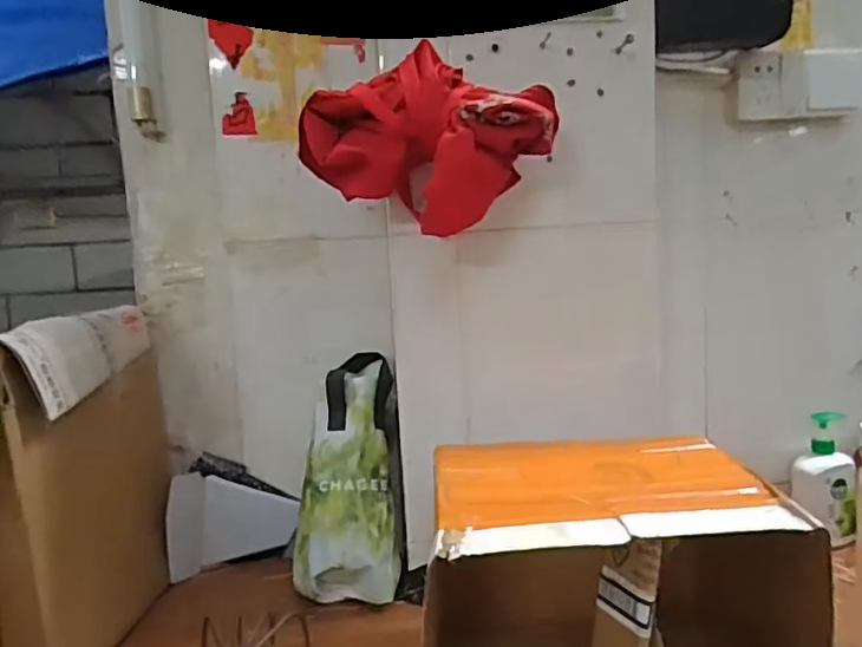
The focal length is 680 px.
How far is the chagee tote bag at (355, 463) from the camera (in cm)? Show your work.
Edges: (358, 352), (358, 601)
Physical size ≈ 33.1 cm
Apparent size = 601 - 352 = 249 px
Distance from the camera = focal length * physical size / apparent size = 680 * 33.1 / 249 = 90.4 cm
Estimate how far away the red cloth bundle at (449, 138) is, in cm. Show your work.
Edges: (310, 96), (519, 178)
Physical size ≈ 24.7 cm
Apparent size = sqrt((519 - 310)^2 + (178 - 96)^2) = 225 px
Distance from the camera = focal length * physical size / apparent size = 680 * 24.7 / 225 = 74.6 cm
